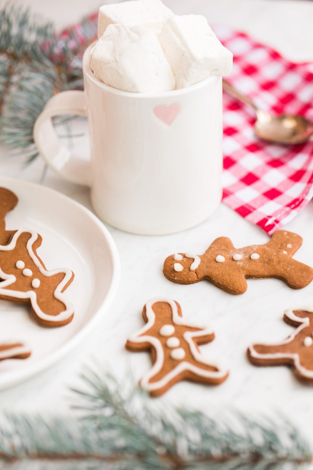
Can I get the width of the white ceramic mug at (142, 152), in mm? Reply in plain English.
Around 92mm, I'd say.
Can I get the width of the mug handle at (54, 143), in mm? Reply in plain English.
Around 42mm, I'd say.
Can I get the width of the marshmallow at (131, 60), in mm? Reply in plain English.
Around 52mm, I'd say.
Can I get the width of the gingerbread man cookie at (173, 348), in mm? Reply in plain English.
Around 55mm, I'd say.
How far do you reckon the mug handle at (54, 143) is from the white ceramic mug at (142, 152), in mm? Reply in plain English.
I'd say 100mm.
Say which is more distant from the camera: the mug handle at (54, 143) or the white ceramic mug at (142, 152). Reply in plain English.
The mug handle is the farther one.
